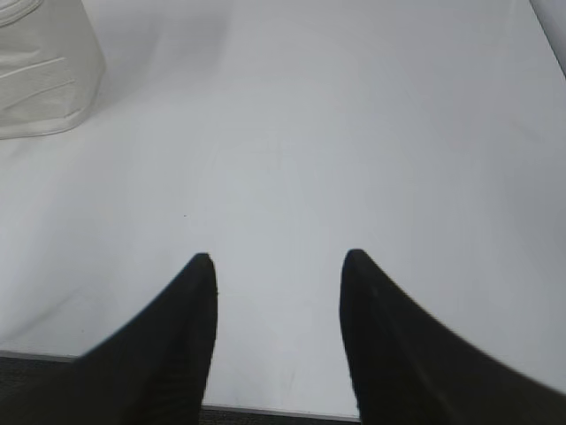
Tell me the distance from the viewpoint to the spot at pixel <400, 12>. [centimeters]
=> Approx. 59.0 centimeters.
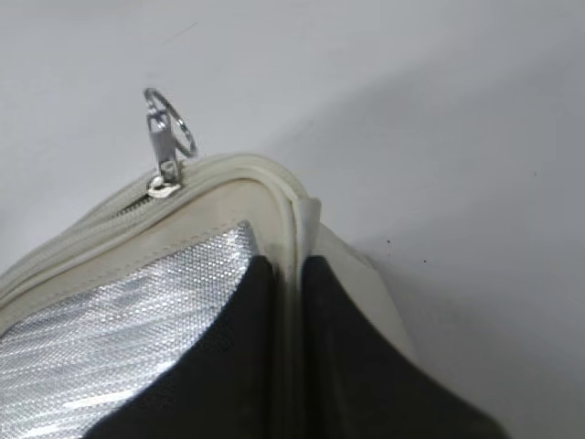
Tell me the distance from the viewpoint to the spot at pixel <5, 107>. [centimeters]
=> Approx. 46.2 centimeters.
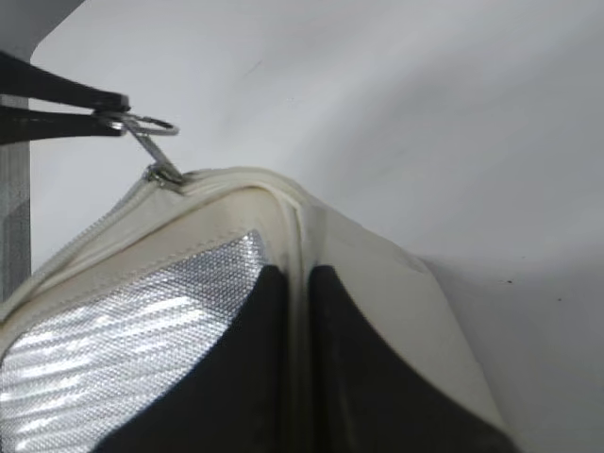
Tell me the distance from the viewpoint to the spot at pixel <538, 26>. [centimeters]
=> Approx. 25.8 centimeters.
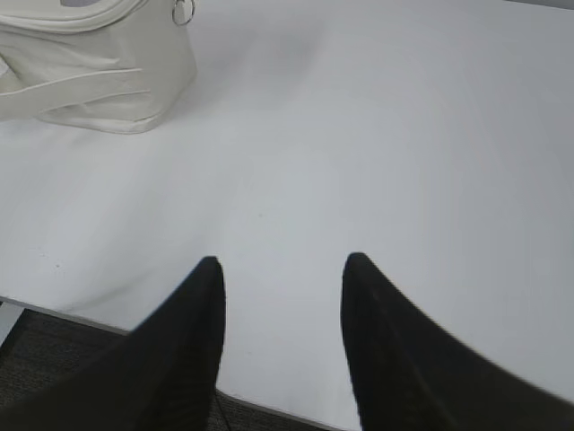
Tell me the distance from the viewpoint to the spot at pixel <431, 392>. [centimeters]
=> Approx. 6.2 centimeters.
